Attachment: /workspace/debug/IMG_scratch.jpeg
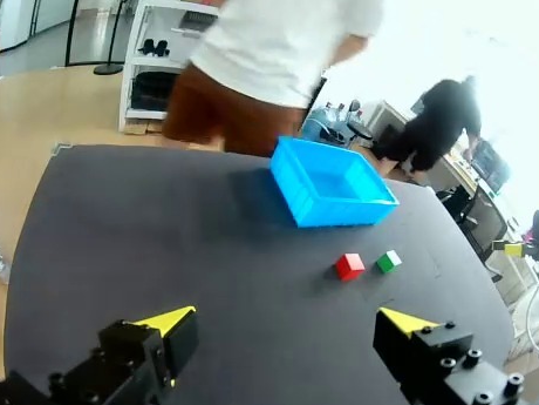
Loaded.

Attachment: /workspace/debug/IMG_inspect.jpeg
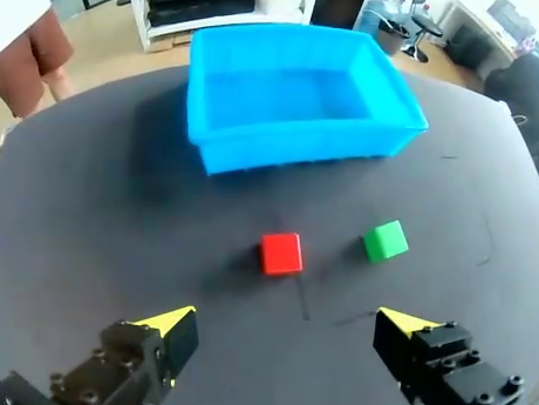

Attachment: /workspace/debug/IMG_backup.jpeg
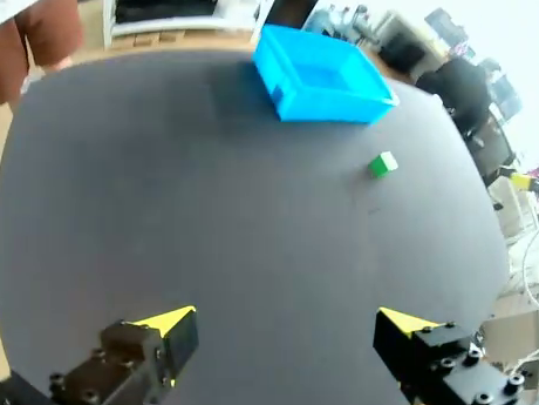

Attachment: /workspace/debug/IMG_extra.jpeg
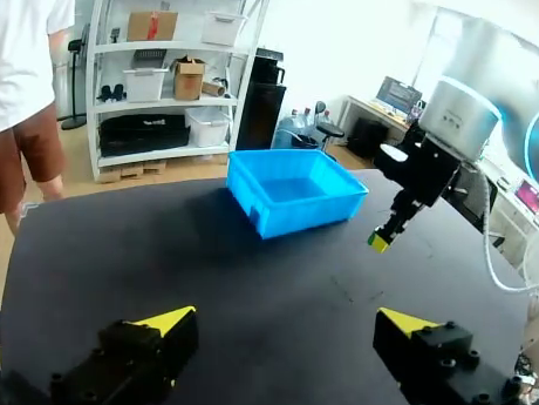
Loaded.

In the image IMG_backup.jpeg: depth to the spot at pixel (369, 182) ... 36.7 centimeters
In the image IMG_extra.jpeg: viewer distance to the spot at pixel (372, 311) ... 30.9 centimeters
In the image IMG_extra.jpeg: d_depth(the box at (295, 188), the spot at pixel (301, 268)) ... 17.1 centimeters
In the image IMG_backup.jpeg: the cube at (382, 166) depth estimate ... 36.7 centimeters
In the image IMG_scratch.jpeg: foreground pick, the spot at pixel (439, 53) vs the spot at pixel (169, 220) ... the spot at pixel (169, 220)
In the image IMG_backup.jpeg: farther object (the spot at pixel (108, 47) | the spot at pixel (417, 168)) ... the spot at pixel (108, 47)
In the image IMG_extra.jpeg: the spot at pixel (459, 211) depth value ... 136.7 centimeters
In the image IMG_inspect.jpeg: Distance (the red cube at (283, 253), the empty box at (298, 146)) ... 9.5 centimeters
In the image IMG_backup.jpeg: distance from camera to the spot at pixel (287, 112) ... 33.8 centimeters
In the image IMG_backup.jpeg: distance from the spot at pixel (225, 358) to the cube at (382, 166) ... 35.1 centimeters
